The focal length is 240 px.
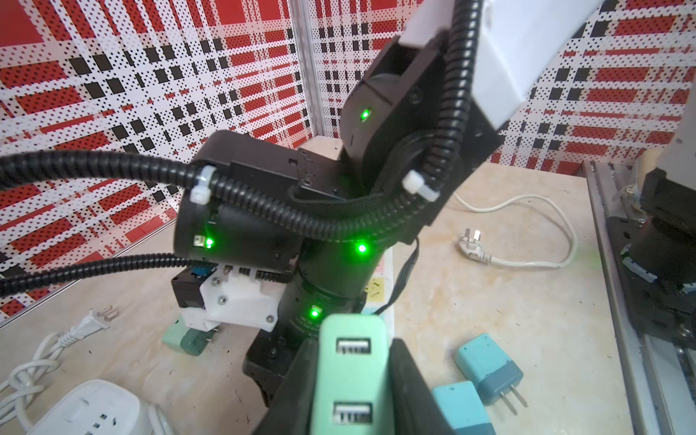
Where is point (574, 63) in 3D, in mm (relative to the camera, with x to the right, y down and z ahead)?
(428, -274, 472)

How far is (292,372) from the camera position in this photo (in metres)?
0.073

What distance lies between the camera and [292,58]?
728 mm

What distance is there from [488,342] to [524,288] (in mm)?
117

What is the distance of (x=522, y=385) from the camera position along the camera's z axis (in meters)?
0.242

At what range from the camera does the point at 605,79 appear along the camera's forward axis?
1.514 ft

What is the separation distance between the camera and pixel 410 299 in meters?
0.324

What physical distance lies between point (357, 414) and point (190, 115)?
66.1 cm

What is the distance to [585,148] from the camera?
0.530 meters

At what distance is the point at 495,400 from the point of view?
0.227 m

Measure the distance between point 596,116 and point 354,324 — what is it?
0.677 metres

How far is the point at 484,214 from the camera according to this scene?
0.439 metres

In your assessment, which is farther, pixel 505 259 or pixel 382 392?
pixel 505 259

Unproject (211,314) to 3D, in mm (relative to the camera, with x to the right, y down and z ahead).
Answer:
(-109, 71, 188)

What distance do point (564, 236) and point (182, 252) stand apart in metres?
0.492

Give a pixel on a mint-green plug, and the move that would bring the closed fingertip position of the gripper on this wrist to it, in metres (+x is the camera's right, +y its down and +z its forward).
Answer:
(352, 376), offset (0.000, -0.005, -0.019)

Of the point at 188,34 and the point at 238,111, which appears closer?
the point at 188,34

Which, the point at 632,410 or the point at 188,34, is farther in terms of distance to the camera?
the point at 188,34
